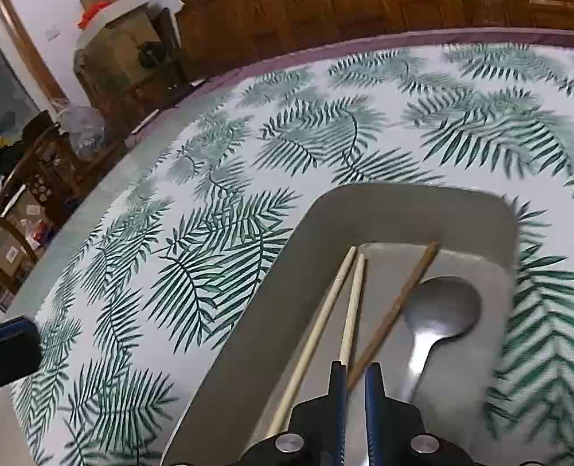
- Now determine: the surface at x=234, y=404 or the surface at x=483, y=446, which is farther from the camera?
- The farther one is the surface at x=234, y=404.
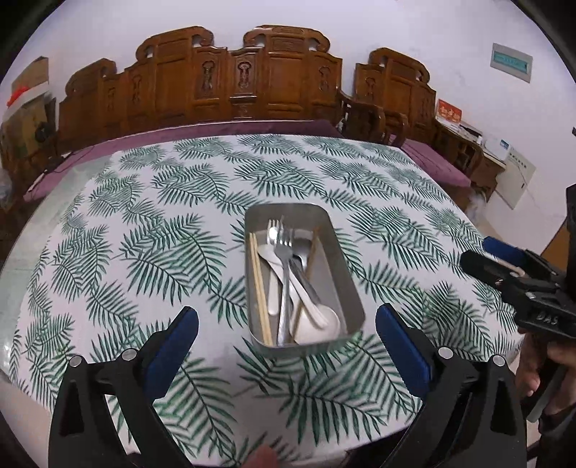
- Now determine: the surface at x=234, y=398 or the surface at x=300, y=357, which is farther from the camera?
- The farther one is the surface at x=300, y=357.
